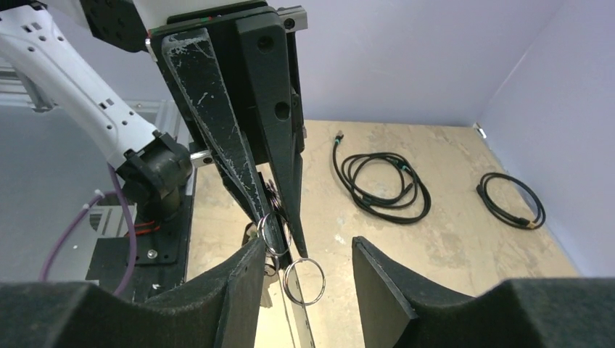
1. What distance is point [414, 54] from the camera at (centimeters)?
Roughly 70.5 centimeters.
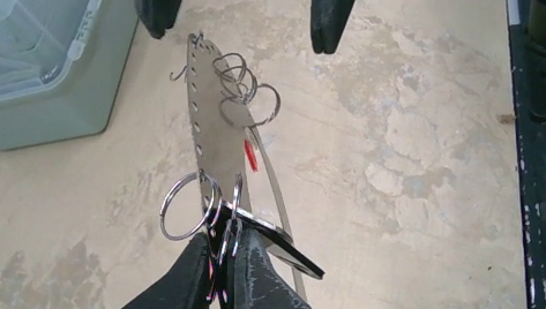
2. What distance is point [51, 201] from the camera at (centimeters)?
Roughly 59.1 centimeters.
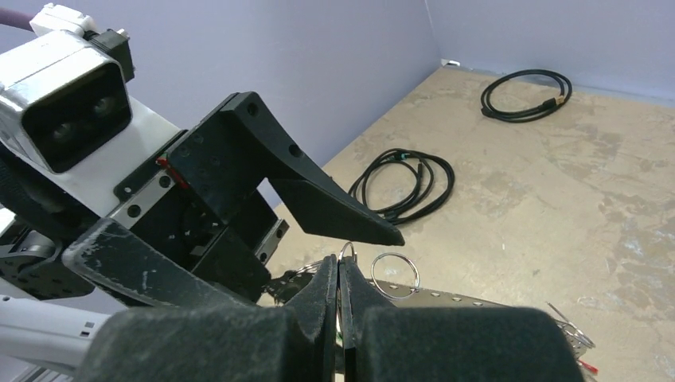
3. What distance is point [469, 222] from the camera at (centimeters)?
Roughly 51.5 centimeters.
